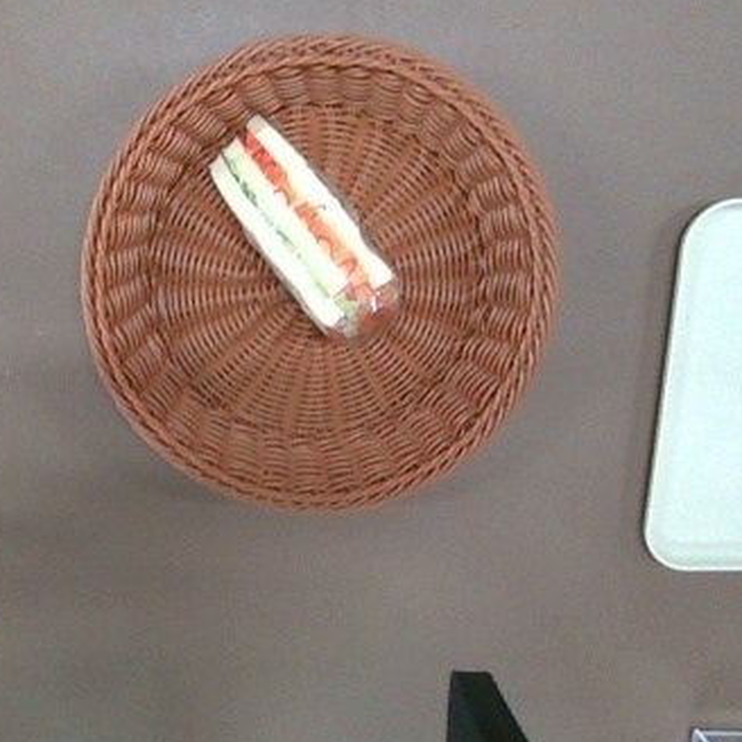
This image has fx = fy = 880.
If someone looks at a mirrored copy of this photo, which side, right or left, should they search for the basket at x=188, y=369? right
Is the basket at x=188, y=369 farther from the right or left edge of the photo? right
